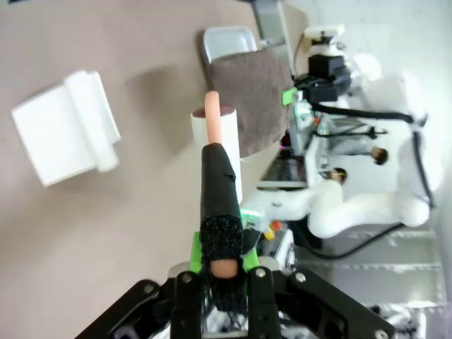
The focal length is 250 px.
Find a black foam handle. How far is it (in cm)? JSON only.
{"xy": [219, 193], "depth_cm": 12.6}
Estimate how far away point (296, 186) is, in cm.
232.5
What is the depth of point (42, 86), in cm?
24.5
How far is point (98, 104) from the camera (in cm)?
23.6
